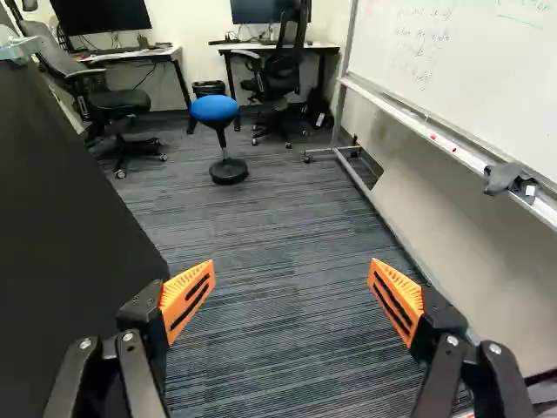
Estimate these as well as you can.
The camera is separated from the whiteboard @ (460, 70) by 28.1 in.
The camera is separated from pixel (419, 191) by 45.2 in.
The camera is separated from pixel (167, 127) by 100.8 in.
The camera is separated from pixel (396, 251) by 49.0 in.
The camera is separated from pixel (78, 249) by 20.2 in.
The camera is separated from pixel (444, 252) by 39.7 in.
